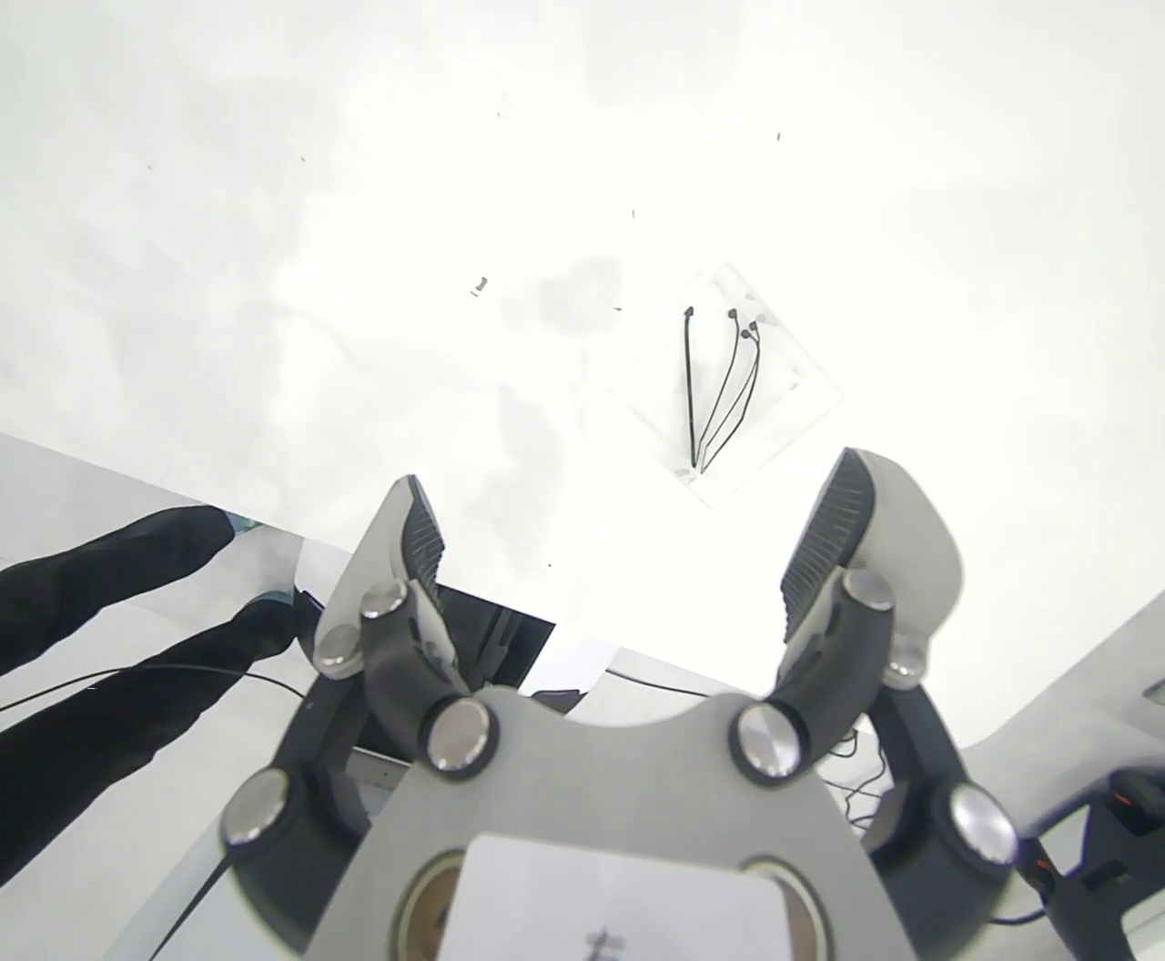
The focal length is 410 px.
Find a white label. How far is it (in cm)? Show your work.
Pixel: (528, 899)
Opposite edges: (454, 897), (783, 897)
Apparent size = 783 - 454 = 329 px
True size ~ 3.6 cm
Depth = focal length * true size / apparent size = 410 * 3.6 / 329 = 4.5 cm
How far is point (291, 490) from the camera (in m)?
0.27
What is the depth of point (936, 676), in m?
0.33
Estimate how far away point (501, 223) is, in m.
0.21
